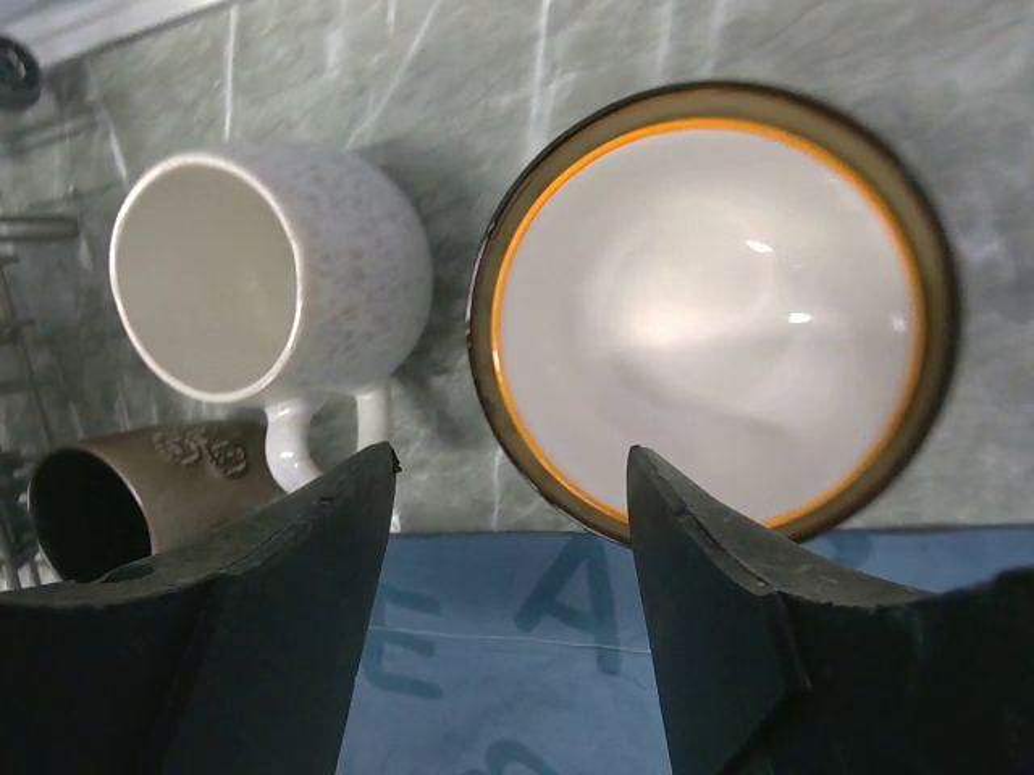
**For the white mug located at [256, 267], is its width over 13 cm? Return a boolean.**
False

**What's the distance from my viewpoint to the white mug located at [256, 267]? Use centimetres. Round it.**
25 cm

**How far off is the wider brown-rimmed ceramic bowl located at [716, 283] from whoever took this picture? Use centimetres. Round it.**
19 cm

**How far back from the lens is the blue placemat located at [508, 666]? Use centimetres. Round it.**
29 cm

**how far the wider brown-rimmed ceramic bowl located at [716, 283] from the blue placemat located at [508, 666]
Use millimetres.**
195 mm

